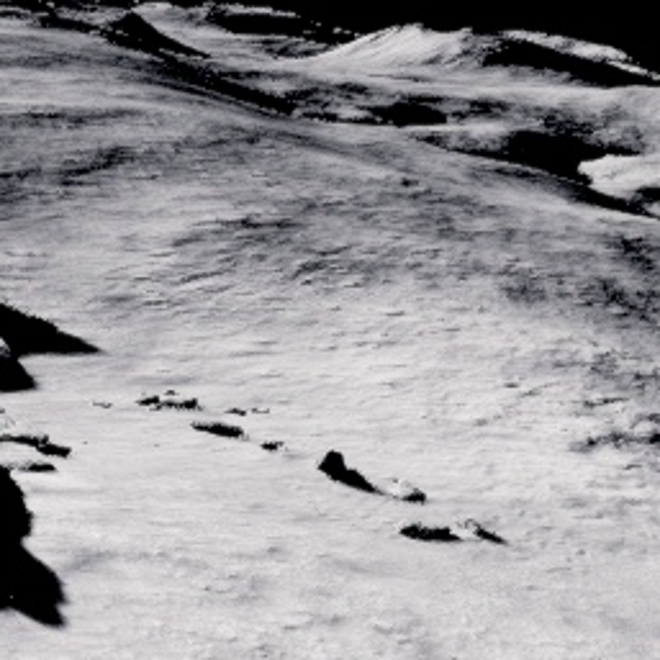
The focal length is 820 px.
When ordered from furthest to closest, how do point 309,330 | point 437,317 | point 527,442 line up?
1. point 437,317
2. point 309,330
3. point 527,442

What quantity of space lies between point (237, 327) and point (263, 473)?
20.8 metres

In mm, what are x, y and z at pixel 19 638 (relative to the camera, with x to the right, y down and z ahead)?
(-3046, 2984, 7963)

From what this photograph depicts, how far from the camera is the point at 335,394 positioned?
28950mm

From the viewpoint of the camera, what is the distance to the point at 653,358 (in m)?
43.0

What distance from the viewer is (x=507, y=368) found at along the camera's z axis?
1405 inches

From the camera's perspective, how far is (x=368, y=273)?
51309mm

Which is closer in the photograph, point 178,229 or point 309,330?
point 309,330

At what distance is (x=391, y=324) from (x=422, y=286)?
9787mm

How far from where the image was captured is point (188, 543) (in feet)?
39.2

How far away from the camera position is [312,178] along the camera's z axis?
75109 mm

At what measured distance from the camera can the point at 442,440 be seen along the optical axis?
24.7 meters

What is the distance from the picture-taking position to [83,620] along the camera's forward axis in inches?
344

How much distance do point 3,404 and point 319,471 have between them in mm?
9283

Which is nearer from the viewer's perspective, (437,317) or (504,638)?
(504,638)

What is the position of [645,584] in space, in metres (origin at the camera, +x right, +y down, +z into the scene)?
(4.94, 4.04, 15.52)

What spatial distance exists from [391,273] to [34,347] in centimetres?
2615

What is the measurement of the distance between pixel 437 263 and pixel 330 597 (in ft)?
151

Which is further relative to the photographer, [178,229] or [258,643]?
[178,229]

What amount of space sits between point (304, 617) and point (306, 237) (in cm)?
4804

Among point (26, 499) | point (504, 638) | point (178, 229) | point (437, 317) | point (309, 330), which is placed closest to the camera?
point (504, 638)

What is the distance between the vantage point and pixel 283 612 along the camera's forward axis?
34.4ft

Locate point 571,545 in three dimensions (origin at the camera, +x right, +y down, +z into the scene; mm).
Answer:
(4155, 3789, 16808)
